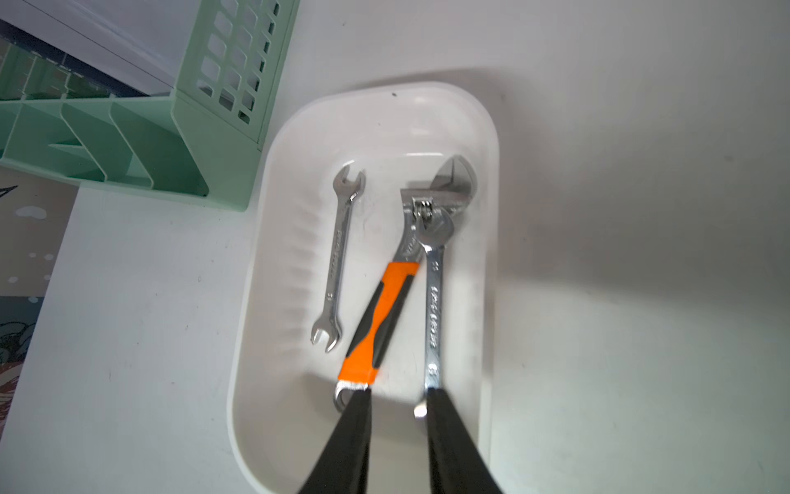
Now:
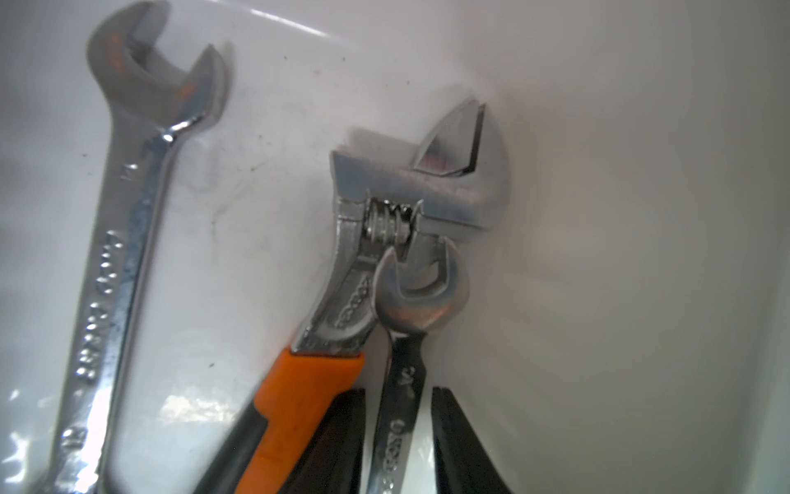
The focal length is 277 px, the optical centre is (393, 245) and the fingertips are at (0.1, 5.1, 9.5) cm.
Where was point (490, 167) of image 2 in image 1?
[456, 176]
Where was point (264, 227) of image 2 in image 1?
[379, 222]
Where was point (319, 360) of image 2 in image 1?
[401, 263]
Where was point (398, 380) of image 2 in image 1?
[431, 268]
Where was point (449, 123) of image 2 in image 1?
[442, 168]
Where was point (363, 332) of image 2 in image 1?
[416, 252]
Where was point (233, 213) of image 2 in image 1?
[369, 220]
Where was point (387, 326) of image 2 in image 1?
[423, 247]
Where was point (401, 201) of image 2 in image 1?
[426, 200]
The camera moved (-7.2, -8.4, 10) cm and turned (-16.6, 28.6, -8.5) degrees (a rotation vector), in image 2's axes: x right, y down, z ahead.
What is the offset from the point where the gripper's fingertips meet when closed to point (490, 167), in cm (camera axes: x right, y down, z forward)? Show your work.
In image 1: (456, 176)
Lens distortion: small
Corrected for the turn = (456, 176) rotated by (16.6, -28.6, 8.5) degrees = (331, 80)
Disparity in x = 331 - 490 = -159 px
Pixels from centre = 331 - 393 = -62 px
Depth = (focal length · move right - pixels from centre · move ahead) / disparity = (277 · (-7.2) - (-62) · 10) / (-159) = (-1994.4 - (-620)) / (-159) = -1374.4 / (-159) = 8.6 cm
Right of the camera = (x - centre x) · depth / focal length = (490 - 393) · 8.6 / 277 = 3.0 cm
Down from the camera = (y - centre y) · depth / focal length = (167 - 245) · 8.6 / 277 = -2.4 cm
Offset = (right, down, depth) - fingertips = (3.0, -2.4, 8.6) - (0.1, 5.1, 9.5) = (2.9, -7.5, -0.9) cm
Between the fingers? no
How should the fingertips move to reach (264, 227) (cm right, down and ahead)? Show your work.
In image 1: (379, 222)
Lens distortion: small
Corrected for the turn = (379, 222) rotated by (16.6, -28.6, 8.5) degrees = (227, 109)
Disparity in y = 109 - 227 = -118 px
Pixels from centre = 109 - 245 = -136 px
Depth = (focal length · move down - pixels from centre · move ahead) / disparity = (277 · (-8.4) - (-136) · 10) / (-118) = (-2326.8 - (-1360)) / (-118) = -966.8 / (-118) = 8.2 cm
Right of the camera = (x - centre x) · depth / focal length = (264 - 393) · 8.2 / 277 = -3.8 cm
Down from the camera = (y - centre y) · depth / focal length = (227 - 245) · 8.2 / 277 = -0.5 cm
Offset = (right, down, depth) - fingertips = (-3.8, -0.5, 8.2) - (0.1, 5.1, 9.5) = (-3.9, -5.6, -1.3) cm
Between the fingers? no
